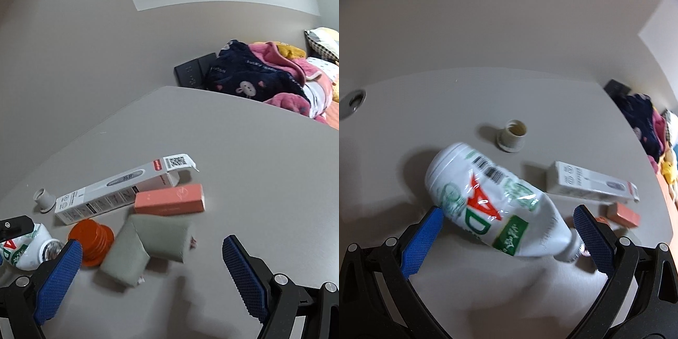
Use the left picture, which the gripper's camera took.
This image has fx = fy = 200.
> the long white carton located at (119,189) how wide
0.035 metres
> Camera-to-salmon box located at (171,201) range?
0.178 metres
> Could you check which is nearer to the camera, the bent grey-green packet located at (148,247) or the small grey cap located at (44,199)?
The bent grey-green packet
